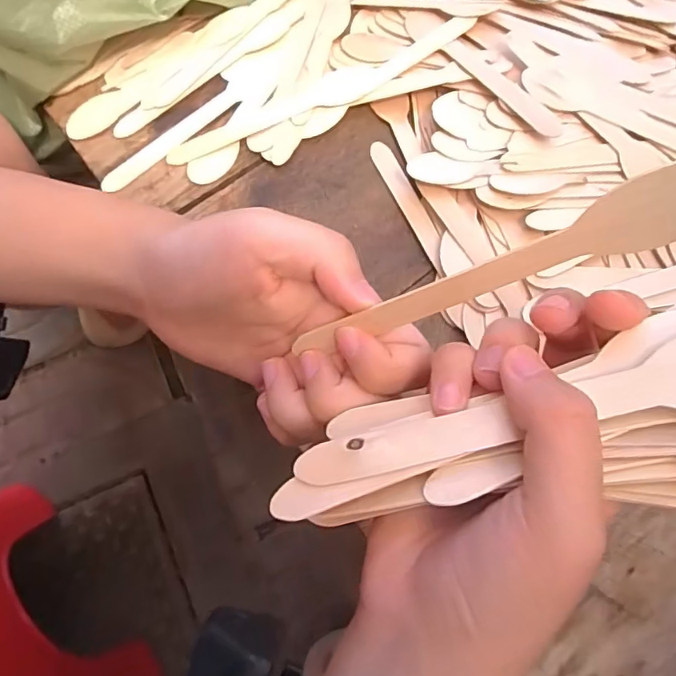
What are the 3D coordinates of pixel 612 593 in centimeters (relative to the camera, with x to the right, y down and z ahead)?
(15.3, 14.1, 30.8)

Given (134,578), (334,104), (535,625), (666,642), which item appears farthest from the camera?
(134,578)

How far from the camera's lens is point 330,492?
17.4cm

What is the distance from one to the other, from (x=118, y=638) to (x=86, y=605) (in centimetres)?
5.7

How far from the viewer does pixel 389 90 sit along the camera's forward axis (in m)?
0.37

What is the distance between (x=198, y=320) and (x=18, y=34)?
24.7cm

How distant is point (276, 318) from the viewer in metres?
0.21

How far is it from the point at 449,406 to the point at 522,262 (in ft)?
0.17

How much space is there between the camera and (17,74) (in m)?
0.35

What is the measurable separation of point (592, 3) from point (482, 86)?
12.2 cm

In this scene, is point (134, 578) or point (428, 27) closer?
point (428, 27)

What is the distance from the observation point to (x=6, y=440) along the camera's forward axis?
2.365ft

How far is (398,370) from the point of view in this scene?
0.633ft

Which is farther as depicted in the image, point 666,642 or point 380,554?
point 666,642

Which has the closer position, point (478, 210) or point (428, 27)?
point (478, 210)

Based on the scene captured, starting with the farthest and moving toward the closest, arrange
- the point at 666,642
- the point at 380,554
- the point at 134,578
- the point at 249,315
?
the point at 134,578 > the point at 666,642 > the point at 249,315 > the point at 380,554

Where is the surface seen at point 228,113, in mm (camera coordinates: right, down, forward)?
(-79, -163, 387)

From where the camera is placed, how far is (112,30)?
1.158 ft

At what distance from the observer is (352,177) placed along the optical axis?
374 mm

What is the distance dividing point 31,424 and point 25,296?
558 mm

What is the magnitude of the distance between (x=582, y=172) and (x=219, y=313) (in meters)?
0.25

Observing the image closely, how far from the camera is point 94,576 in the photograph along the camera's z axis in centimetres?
69.2

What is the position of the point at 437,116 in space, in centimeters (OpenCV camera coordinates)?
(6.8, -15.2, 36.2)
